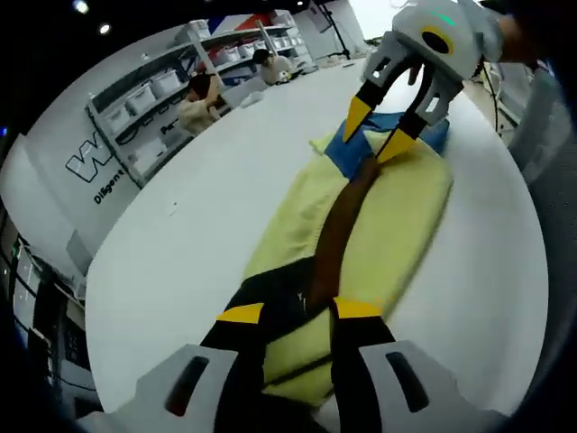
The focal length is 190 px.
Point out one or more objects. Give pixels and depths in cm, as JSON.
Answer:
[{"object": "round white desk", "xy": [189, 226], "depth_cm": 27.2}]

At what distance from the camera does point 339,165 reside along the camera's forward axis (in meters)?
0.186

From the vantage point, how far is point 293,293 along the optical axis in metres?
0.119

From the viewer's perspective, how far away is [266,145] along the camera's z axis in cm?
36.6

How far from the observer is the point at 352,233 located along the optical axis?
0.473 feet

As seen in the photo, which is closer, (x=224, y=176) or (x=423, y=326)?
(x=423, y=326)

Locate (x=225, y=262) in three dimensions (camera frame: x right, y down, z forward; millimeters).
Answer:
(-72, 50, 193)

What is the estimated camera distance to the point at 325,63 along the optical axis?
1.196 m

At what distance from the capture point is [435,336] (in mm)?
81

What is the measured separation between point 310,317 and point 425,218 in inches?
4.46

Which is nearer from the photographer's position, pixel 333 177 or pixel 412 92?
pixel 333 177

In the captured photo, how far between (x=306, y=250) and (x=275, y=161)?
203mm

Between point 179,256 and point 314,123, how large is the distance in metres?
0.347

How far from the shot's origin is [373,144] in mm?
189

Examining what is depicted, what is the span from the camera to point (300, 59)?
11.054ft

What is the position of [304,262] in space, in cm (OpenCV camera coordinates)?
(0.8, 3.3, 13.4)

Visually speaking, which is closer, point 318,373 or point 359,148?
point 318,373

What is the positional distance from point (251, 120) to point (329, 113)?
0.324m
